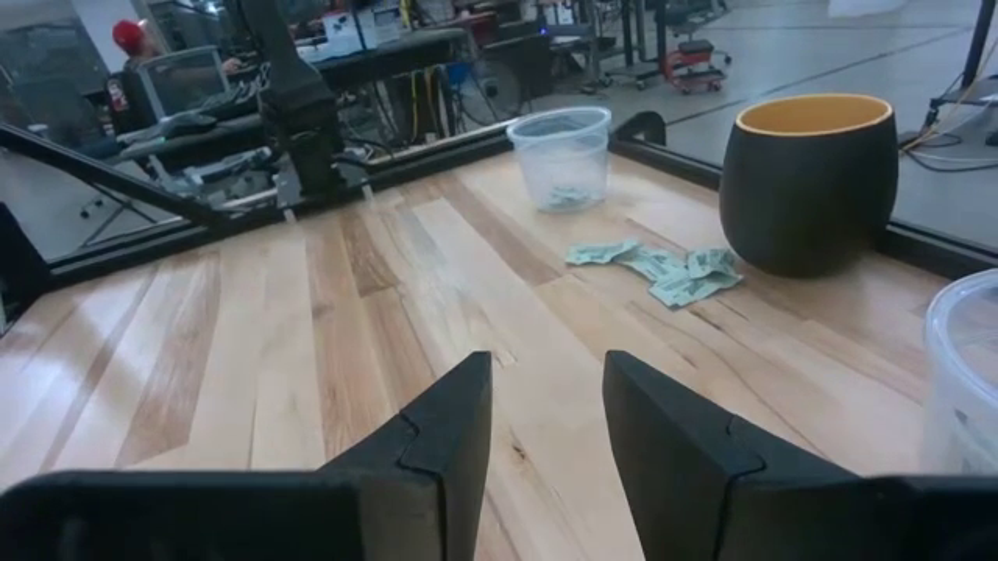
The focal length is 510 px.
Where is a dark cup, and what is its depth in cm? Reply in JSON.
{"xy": [808, 181], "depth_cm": 30.3}
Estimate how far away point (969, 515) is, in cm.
3.5
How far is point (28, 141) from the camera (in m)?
0.577
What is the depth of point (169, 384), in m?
0.398
